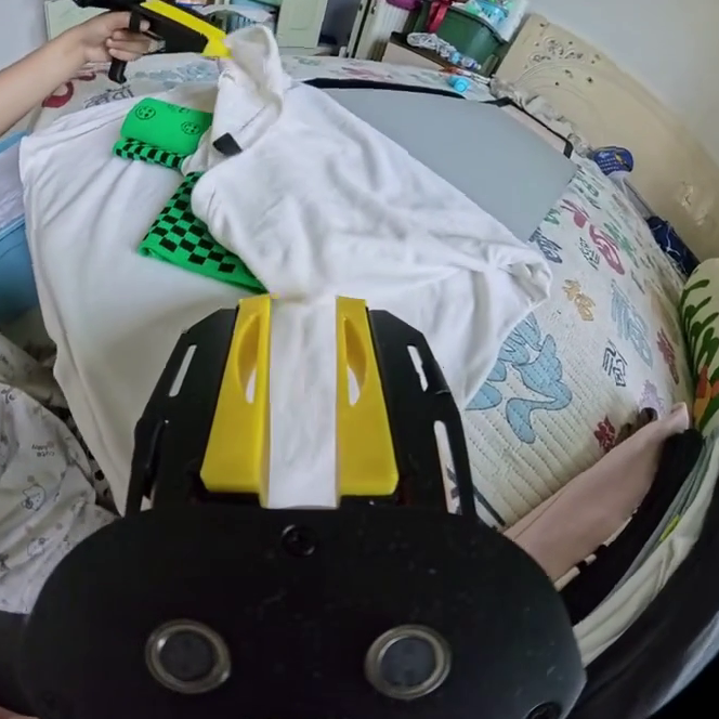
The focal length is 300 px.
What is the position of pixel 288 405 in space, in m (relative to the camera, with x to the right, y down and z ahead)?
(-0.048, 0.032, 0.205)

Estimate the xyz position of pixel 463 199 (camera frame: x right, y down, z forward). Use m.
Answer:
(0.158, -0.219, 0.389)

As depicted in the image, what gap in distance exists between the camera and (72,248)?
177mm

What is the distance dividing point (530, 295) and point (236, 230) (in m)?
0.364

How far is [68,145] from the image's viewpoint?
0.210 meters

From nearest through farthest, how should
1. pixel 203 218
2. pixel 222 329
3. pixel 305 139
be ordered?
pixel 222 329, pixel 203 218, pixel 305 139

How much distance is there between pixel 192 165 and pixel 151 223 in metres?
0.088

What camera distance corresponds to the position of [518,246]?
0.374m

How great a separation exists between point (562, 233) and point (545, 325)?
0.313m

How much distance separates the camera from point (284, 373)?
20.8 cm

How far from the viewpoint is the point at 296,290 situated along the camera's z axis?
0.232 m

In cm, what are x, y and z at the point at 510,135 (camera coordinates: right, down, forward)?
(55.6, -71.6, 80.3)

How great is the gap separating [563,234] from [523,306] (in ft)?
1.089

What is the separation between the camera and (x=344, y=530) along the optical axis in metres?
0.053

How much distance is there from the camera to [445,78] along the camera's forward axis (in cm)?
108.0

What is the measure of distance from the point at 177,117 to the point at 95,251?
20.3 centimetres

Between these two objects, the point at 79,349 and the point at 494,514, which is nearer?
the point at 79,349

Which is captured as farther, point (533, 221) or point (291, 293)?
point (533, 221)

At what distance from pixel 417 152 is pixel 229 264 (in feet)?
1.391

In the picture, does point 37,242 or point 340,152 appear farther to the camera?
point 340,152

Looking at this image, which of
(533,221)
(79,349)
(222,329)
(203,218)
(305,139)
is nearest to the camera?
(222,329)

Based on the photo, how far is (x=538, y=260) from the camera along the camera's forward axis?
0.370m

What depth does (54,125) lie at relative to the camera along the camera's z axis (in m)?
0.207
